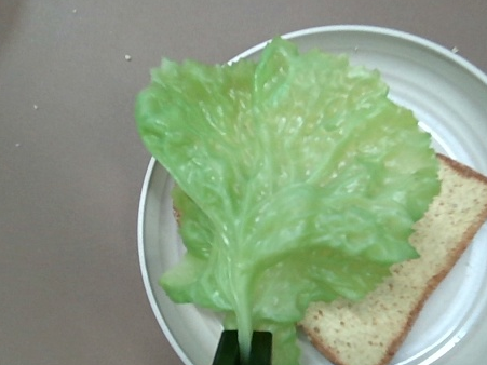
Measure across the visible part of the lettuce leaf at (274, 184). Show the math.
Real size ≈ 11.7 cm
Edges: (161, 64), (373, 289)
Size in pixels = √((373 - 161)² + (289 - 64)²) = 309 px
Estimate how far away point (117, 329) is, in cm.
23.4
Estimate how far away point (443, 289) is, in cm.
20.5
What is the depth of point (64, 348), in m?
0.237
